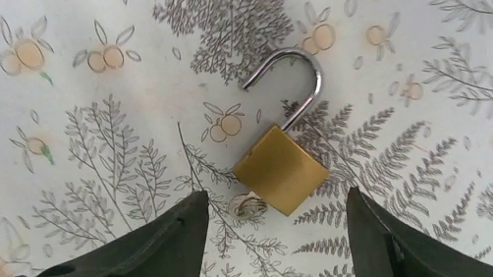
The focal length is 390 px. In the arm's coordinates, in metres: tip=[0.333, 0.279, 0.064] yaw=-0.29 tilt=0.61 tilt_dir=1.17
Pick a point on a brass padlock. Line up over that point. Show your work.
Brass padlock: pixel (282, 174)
Spot straight below the gripper: (273, 171)
Gap right in the image ≈ 0.003 m
Gap up in the image ≈ -0.001 m
Image right, in the arm's axes = (cos(yaw), sin(yaw)) = (cos(-0.29), sin(-0.29)) = (0.958, -0.286)
Image up, in the arm's axes = (-sin(yaw), cos(yaw)) = (0.286, 0.958)
Move = gap right * image right + gap up * image up = 0.003 * (0.958, -0.286) + (-0.001) * (0.286, 0.958) = (0.003, -0.002) m
New position = tip + move = (0.333, 0.279) + (0.003, -0.002) = (0.336, 0.277) m
Distance to move = sqrt(0.003^2 + (-0.002)^2) = 0.004 m
Lined up to begin with (within 0.02 m)? 0.004 < 0.02, so yes
